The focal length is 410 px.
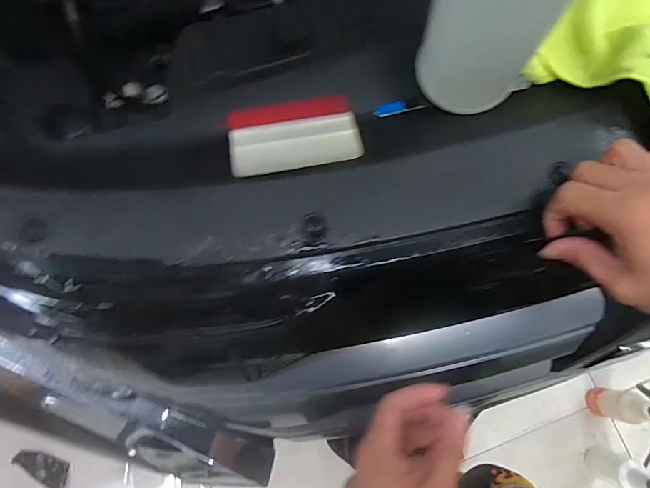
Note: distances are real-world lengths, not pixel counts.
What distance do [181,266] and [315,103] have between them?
176 millimetres

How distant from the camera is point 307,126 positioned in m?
0.344

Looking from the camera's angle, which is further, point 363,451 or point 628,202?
point 363,451

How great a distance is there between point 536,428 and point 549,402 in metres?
0.088

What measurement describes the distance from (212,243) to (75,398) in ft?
0.746

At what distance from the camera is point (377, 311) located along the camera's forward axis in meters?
0.434

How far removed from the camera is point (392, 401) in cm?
32.2

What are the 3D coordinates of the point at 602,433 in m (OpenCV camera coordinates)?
(0.857, 0.583, 1.193)

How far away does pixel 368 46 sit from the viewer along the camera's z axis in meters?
0.361

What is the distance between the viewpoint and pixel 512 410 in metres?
1.219

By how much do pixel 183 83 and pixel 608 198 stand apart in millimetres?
338

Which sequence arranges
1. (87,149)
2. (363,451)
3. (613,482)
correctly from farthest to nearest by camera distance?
1. (613,482)
2. (87,149)
3. (363,451)

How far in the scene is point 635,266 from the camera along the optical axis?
0.246 m

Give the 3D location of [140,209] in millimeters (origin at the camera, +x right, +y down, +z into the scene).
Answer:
(-139, -26, 323)

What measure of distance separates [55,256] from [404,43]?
324mm

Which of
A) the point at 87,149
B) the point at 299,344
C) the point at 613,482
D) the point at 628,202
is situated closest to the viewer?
the point at 628,202

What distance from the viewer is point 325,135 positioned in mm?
337

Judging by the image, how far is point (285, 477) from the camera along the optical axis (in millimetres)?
1264

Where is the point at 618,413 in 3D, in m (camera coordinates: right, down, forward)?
(0.831, 0.477, 1.089)

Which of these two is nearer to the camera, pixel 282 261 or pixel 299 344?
pixel 282 261

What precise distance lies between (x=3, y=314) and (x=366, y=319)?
30.5 centimetres

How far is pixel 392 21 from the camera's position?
35.3cm

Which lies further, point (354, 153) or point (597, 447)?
point (597, 447)
